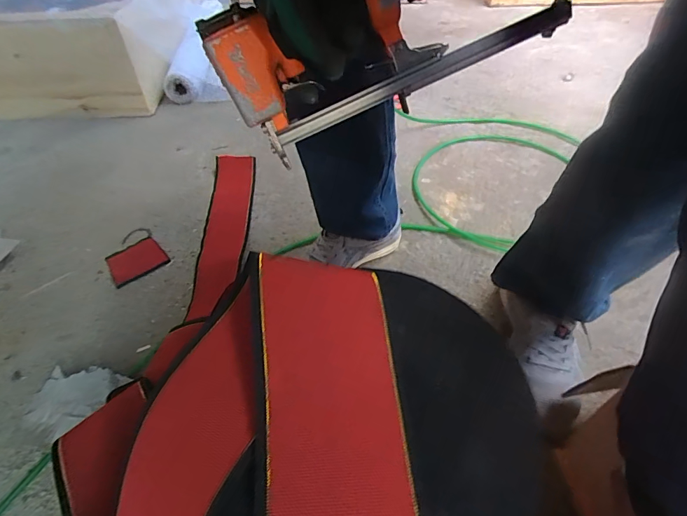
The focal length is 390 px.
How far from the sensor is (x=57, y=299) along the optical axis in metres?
0.700

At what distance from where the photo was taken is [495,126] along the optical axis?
1.085 metres

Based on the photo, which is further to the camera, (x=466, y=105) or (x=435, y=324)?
(x=466, y=105)

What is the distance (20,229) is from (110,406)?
638mm

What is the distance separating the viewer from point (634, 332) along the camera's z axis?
0.643 m

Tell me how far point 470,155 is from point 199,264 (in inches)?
27.21

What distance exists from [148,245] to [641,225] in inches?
30.93

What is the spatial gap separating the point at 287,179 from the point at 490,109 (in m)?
0.652

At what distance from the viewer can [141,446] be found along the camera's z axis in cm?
25.9

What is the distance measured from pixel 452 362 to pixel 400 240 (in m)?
0.493

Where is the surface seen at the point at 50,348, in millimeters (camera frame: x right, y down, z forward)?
(-488, 150, 638)

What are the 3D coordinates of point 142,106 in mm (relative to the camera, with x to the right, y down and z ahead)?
(-773, -580, 1483)

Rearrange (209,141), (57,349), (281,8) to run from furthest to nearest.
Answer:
(209,141)
(57,349)
(281,8)

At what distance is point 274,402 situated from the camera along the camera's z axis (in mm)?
241

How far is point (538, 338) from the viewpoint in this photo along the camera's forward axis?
55.9cm

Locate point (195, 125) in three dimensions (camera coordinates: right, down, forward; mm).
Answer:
(-402, -357, 1048)

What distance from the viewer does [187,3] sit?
1.217 m

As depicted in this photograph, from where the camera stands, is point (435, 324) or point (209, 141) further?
point (209, 141)

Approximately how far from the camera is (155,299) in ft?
2.250

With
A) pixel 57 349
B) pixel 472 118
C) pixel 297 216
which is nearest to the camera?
pixel 57 349

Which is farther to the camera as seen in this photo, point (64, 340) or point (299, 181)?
point (299, 181)

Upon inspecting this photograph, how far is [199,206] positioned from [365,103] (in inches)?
23.31

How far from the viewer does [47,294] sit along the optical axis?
70.9 centimetres
